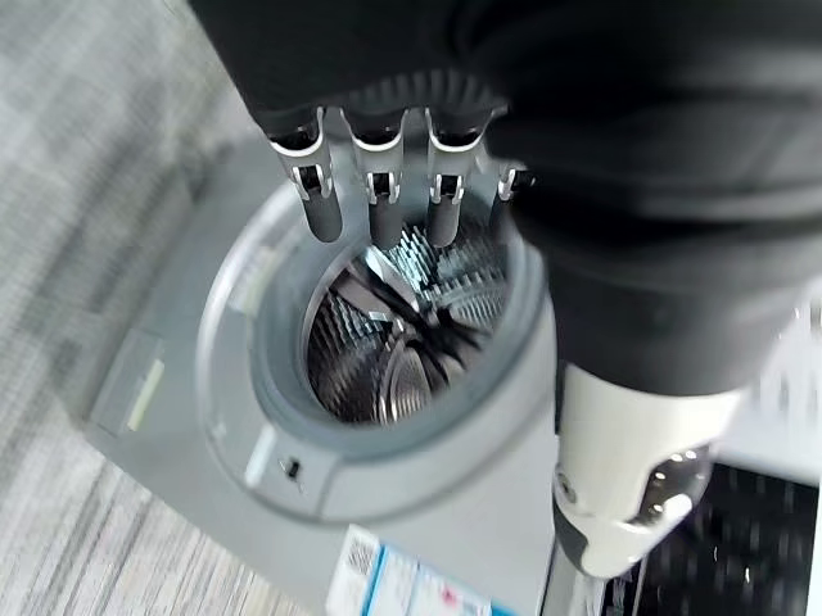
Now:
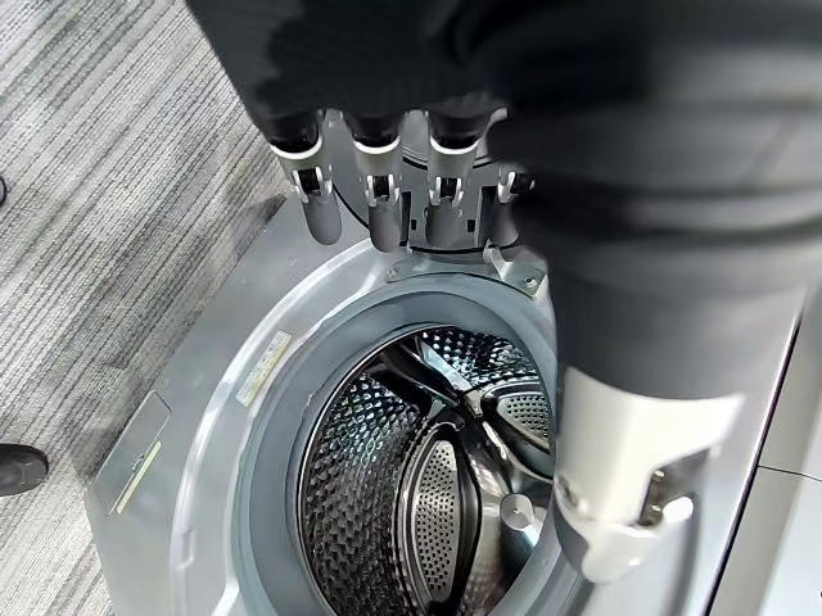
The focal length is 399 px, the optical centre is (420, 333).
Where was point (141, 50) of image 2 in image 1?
out of view
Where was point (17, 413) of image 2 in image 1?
[2, 360]
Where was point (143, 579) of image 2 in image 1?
[173, 465]
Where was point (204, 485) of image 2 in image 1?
[217, 379]
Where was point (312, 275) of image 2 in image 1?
[281, 194]
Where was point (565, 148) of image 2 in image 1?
on the gripper
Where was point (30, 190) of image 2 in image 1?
out of view
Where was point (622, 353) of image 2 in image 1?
on the gripper
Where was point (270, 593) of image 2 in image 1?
[300, 432]
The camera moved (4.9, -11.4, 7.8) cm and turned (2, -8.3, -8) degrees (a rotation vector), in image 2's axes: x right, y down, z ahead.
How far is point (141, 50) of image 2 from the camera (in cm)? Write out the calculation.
Match in image 1: out of view, so can't triangulate
Estimated depth ≈ 50.5 cm
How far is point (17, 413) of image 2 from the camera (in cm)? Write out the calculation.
Match in image 1: (2, 360)
Lens distortion: small
With the camera's turn undone = (2, 360) rotated by (-2, 8.3, 8) degrees = (107, 322)
Parallax in y = 322 - 413 = -91 px
Pixels from centre = 322 - 333 = -11 px
Depth = (focal length * move down - pixels from centre * move ahead) / parallax = (399 * (-11.4) - (-11) * 7.8) / (-91) = (-4548.6 - (-85.8)) / (-91) = -4462.8 / (-91) = 49.0 cm
